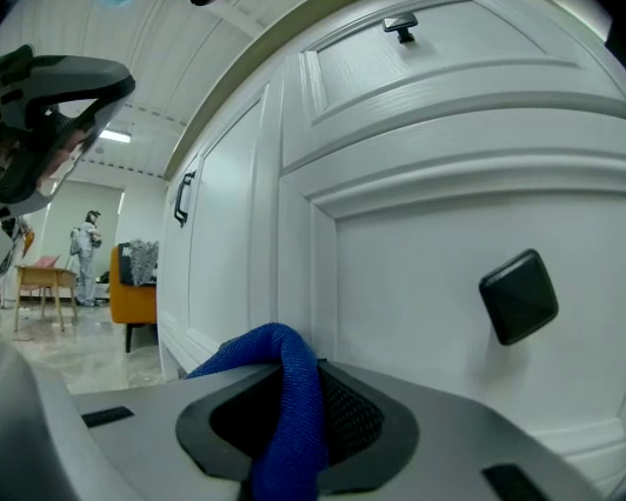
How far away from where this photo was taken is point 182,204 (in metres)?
0.36

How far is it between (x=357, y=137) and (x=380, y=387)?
0.479 feet

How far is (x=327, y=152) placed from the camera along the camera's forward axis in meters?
0.12

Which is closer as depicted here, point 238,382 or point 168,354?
point 238,382

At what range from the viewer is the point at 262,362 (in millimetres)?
91

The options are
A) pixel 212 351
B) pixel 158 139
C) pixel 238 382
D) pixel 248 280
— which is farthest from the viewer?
pixel 158 139

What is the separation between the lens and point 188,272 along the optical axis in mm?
283

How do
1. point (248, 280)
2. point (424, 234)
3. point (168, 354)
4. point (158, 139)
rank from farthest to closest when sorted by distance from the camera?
point (158, 139) > point (168, 354) > point (248, 280) > point (424, 234)

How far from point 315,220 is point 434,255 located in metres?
0.07

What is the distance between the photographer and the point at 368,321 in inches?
3.71

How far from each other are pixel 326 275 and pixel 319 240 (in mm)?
24

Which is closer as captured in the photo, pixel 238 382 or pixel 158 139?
pixel 238 382

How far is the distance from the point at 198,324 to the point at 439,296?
0.31 metres

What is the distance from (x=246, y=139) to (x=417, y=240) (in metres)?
0.25

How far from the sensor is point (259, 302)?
14.0cm

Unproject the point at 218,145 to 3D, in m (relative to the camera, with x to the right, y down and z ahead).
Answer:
(-0.176, -0.207, 0.295)

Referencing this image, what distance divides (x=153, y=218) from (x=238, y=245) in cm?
429.8

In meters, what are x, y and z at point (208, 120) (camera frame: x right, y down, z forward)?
(-0.260, -0.347, 0.373)

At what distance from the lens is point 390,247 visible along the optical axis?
3.73 inches

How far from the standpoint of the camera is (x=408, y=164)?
89 millimetres

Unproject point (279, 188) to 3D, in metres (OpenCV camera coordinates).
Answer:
(-0.028, -0.054, 0.149)

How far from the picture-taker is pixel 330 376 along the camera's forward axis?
0.08m

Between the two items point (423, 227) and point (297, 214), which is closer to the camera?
point (423, 227)
